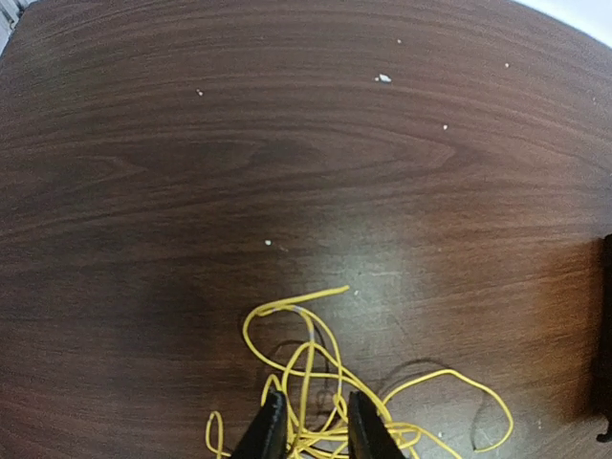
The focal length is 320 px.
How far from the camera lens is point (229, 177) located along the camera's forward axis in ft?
0.583

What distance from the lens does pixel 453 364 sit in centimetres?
16.9

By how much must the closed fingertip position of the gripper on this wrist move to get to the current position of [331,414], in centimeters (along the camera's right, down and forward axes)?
(0.8, 4.1, 6.3)

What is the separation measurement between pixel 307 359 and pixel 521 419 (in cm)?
15.8

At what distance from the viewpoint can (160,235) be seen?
6.53 inches

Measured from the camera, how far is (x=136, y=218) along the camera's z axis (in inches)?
6.54

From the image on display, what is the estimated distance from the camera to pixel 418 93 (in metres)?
0.208

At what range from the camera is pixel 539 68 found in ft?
0.793

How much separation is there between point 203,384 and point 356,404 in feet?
0.342

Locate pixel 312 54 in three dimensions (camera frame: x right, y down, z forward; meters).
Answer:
(-0.001, -0.132, 0.204)

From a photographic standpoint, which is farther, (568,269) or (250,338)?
(568,269)

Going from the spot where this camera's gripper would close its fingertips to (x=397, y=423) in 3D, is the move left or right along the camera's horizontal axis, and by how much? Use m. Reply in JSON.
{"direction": "right", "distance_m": 0.046}

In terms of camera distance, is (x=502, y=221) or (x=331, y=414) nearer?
(x=331, y=414)

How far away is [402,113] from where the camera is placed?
0.202m

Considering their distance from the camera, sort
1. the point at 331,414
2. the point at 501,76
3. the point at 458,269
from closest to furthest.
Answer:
the point at 331,414 → the point at 458,269 → the point at 501,76

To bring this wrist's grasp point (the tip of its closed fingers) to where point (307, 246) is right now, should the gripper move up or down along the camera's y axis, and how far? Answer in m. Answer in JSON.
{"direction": "up", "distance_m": 0.049}

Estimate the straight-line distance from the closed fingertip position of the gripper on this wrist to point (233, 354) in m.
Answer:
0.078

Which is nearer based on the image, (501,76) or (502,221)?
(502,221)

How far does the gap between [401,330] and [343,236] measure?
6.2 cm

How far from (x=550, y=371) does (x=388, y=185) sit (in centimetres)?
17.8

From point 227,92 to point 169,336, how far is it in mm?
153

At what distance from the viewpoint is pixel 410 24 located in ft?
0.742

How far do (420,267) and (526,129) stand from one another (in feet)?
0.528

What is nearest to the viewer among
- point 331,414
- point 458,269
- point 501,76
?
point 331,414

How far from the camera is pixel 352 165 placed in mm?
188

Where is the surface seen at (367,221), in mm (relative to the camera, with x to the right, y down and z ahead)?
(30, -10, 181)

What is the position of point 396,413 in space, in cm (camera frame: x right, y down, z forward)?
(4.6, 9.8, 16.0)
